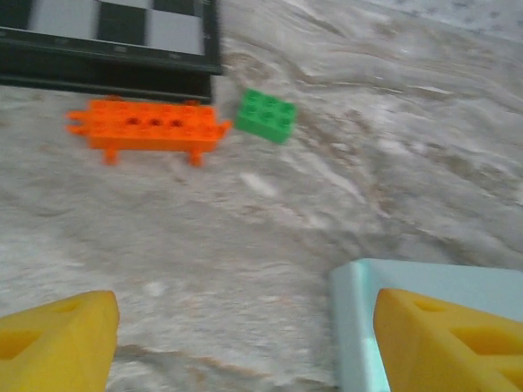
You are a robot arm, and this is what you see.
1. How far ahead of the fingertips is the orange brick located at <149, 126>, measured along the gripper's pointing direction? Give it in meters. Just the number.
0.186
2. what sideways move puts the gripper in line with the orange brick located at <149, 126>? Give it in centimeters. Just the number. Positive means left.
7.2
